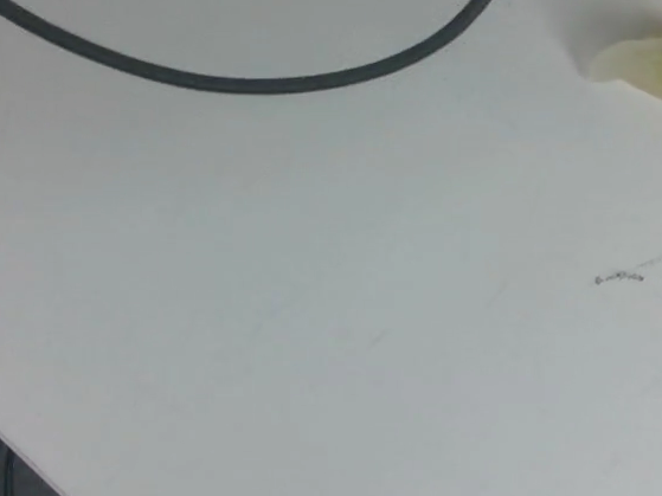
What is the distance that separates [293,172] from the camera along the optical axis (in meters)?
0.405

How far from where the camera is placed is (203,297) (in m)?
0.401

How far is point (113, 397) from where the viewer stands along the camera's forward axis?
40.0cm

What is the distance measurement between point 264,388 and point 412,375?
54mm

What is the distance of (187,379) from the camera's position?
39.4cm

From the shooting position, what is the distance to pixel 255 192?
40.7 centimetres

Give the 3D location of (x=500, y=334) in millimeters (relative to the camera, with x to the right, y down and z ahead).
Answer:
(58, 30, 367)

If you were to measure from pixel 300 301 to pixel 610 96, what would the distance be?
0.134 m

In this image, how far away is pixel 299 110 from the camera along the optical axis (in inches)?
16.19

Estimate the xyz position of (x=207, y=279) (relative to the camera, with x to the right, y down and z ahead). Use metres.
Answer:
(-0.045, 0.012, 0.402)

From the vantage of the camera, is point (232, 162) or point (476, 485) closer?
point (476, 485)

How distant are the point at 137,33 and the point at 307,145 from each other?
0.089 meters

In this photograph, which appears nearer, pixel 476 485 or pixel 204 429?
pixel 476 485

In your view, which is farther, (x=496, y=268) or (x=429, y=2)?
(x=429, y=2)

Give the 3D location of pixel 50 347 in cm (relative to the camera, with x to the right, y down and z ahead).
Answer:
(-10.4, 3.7, 41.2)

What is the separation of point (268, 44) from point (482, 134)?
3.70 inches

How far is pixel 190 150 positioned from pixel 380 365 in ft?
0.374

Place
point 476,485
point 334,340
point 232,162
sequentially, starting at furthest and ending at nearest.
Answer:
1. point 232,162
2. point 334,340
3. point 476,485

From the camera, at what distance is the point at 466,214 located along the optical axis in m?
0.382

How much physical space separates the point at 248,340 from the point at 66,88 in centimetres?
13.2

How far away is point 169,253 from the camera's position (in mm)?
409

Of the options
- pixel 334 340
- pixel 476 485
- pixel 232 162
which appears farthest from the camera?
pixel 232 162

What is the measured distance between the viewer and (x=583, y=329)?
36.0cm
